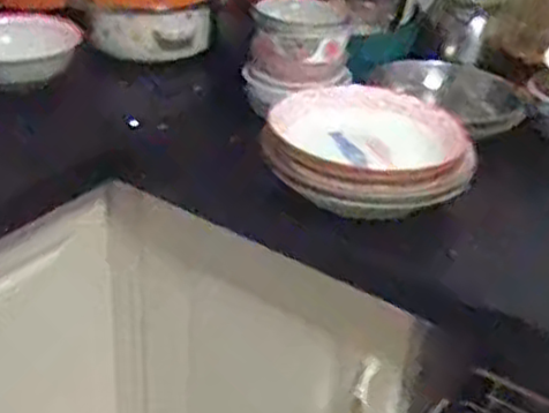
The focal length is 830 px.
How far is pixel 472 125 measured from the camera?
3.331 feet

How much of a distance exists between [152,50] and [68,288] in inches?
13.68

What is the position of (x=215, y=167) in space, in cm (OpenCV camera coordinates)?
(-8.4, -5.5, 116.8)

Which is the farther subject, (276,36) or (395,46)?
(395,46)

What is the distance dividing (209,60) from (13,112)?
0.908ft

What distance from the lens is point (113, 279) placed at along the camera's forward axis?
41.88 inches

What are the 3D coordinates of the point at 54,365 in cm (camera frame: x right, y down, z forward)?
(-28.9, 20.8, 106.4)

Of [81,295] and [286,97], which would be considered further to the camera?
[81,295]

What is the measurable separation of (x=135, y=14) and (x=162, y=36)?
0.154ft

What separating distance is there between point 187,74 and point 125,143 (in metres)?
0.130

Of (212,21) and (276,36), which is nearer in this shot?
(276,36)

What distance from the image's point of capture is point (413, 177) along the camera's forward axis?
0.817m

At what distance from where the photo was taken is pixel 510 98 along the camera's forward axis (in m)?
0.998

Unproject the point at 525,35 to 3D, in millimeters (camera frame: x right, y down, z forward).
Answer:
(305, -208, 1037)

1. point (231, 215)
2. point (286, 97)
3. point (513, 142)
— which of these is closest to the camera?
point (286, 97)

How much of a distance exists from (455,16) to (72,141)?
533 millimetres

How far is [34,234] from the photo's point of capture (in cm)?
92.0

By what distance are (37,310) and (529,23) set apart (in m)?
0.694

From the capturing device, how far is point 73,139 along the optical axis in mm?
1128

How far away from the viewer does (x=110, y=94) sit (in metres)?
1.140

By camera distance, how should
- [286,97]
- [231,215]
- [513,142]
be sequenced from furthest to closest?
[231,215] → [513,142] → [286,97]

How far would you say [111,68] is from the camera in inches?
44.56

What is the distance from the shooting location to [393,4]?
1.078 meters
